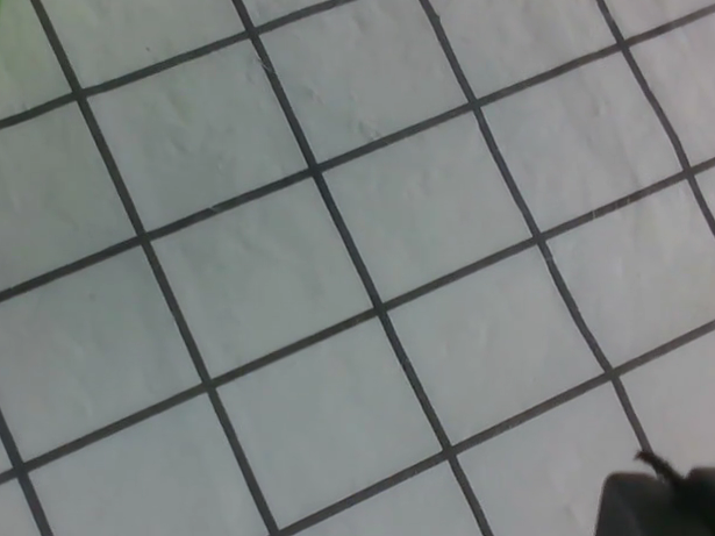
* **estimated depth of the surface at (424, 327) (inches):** 10.3
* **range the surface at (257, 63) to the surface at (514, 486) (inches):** 4.8
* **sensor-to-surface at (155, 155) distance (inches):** 9.9
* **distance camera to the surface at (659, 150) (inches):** 11.3
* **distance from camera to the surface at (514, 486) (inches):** 10.2
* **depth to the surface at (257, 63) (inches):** 10.4
